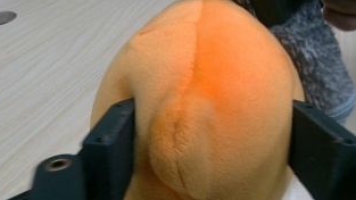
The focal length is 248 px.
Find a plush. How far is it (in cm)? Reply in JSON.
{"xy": [215, 76], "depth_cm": 7.9}
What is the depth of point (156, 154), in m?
0.077
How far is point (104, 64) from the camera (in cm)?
28.8
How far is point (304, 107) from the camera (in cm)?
8.8
